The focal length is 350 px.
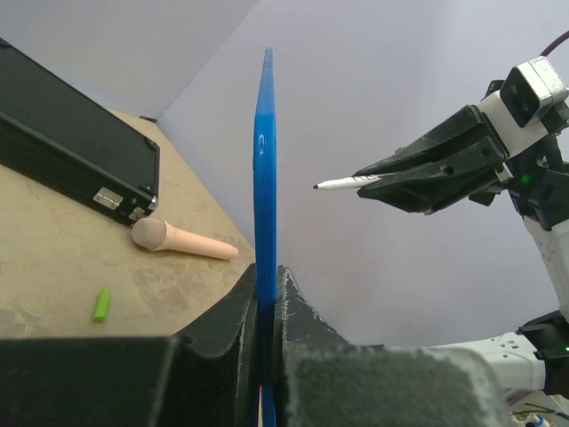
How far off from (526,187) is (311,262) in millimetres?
520

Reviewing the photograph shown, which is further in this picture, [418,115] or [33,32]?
[418,115]

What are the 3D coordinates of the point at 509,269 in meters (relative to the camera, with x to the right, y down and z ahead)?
(0.453, 0.109, 0.708)

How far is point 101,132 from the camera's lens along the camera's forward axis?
1.761 feet

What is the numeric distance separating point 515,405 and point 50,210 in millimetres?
860

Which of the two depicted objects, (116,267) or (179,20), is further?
(179,20)

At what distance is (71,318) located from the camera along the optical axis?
35.3 centimetres

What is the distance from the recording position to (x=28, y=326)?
0.32 metres

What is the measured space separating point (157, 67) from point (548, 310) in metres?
1.00

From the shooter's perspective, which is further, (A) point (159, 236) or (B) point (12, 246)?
(A) point (159, 236)

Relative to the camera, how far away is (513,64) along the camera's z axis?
69.9cm

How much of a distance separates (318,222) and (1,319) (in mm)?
621

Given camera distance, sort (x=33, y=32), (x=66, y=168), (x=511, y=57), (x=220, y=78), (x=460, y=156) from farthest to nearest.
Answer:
(x=220, y=78) → (x=511, y=57) → (x=33, y=32) → (x=66, y=168) → (x=460, y=156)

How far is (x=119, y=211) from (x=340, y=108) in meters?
0.54

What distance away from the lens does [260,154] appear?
0.08 metres

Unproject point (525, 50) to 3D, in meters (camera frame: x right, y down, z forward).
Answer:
(0.476, -0.336, 0.692)

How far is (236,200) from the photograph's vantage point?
0.89m

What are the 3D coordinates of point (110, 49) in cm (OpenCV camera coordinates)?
(-36.1, -33.5, 68.8)

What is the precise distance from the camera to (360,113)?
794mm

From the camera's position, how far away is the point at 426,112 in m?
0.75

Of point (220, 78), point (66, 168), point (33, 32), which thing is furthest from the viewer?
point (220, 78)

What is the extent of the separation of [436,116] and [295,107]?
0.32m

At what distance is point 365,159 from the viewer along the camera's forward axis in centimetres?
79.1
